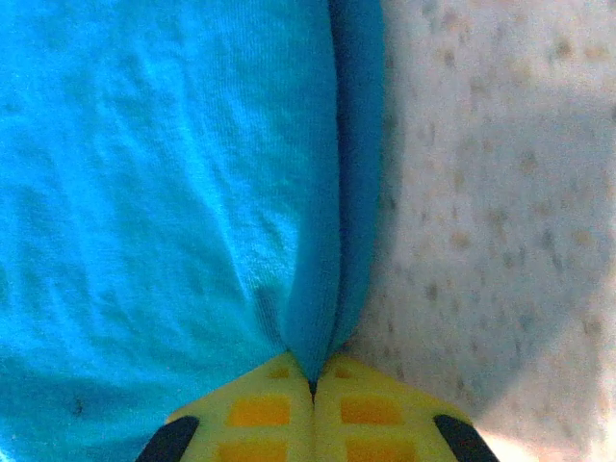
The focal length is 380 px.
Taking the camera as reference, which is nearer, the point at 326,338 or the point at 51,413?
the point at 326,338

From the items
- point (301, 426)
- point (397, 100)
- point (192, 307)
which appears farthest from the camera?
point (192, 307)

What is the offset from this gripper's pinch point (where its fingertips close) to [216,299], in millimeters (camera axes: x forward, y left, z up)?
(11, 27, 17)

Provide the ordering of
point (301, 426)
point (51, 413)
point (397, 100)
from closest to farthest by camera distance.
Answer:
point (301, 426) < point (397, 100) < point (51, 413)

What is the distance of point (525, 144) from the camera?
73 mm

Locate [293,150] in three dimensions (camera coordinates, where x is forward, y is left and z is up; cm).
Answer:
(8.6, 0.4, 1.9)

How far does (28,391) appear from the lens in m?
0.133

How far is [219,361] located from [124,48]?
0.298 feet

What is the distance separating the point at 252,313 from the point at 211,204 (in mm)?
30

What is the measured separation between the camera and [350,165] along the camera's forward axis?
84 mm

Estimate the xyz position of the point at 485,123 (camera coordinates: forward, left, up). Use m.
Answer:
(0.076, -0.036, 0.023)

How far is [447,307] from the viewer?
0.085 m

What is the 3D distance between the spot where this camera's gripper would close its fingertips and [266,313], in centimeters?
1.9

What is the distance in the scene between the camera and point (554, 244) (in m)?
0.074

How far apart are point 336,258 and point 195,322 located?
1.92 inches

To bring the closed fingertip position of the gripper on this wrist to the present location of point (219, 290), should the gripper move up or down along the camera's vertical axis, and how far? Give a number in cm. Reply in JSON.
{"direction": "up", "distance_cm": 1.9}

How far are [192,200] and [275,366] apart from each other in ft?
0.162

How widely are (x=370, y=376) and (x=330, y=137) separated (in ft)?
0.169

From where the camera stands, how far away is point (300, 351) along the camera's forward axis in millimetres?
85

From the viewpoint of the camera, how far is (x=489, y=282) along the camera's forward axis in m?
0.080

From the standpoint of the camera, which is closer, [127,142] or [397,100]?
[397,100]

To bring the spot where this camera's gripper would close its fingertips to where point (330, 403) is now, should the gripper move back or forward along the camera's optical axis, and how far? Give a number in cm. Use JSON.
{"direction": "back", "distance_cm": 2.5}

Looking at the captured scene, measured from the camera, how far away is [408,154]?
0.084 metres

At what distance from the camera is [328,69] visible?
8.1 centimetres

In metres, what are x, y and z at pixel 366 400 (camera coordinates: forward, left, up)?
(0.071, -0.011, -0.031)

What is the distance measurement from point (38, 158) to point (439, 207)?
12.6 centimetres
